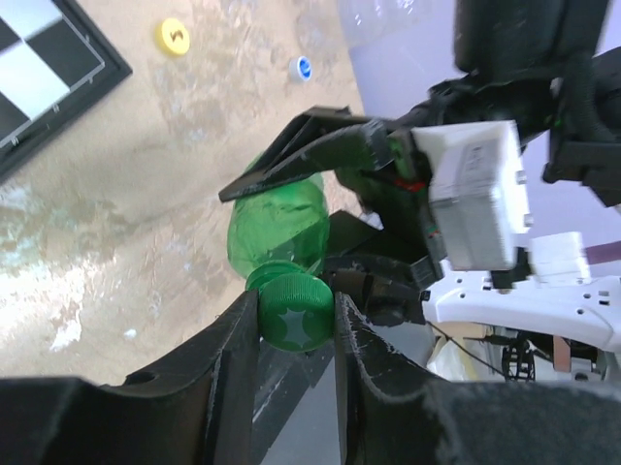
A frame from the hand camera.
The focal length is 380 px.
(1) Relative to the fingertips, is the yellow cap or the chessboard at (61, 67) nearer?
a: the chessboard b: the yellow cap
Solution: a
